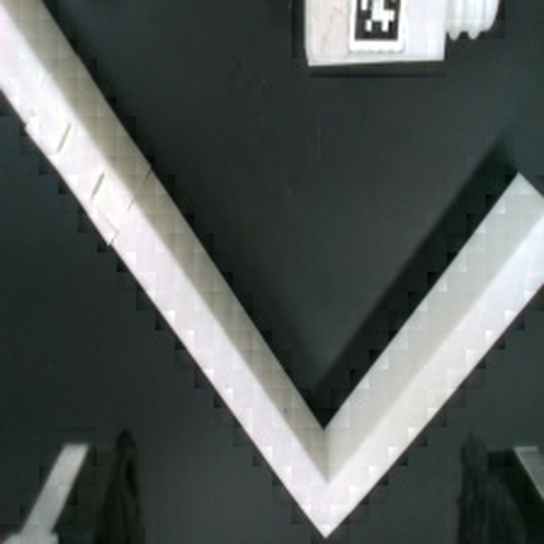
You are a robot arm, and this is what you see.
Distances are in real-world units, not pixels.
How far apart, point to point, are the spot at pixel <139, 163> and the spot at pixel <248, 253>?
3 inches

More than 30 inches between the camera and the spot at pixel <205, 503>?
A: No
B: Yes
A: No

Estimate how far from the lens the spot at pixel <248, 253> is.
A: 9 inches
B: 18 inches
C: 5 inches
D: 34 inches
A: 9 inches

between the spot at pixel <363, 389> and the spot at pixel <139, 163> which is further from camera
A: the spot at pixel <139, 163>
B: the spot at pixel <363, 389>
B: the spot at pixel <363, 389>

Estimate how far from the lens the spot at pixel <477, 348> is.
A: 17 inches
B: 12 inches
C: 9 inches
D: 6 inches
C: 9 inches

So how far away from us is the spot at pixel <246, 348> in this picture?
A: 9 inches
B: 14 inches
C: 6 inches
A: 9 inches

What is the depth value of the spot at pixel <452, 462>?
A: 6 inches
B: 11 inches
B: 11 inches

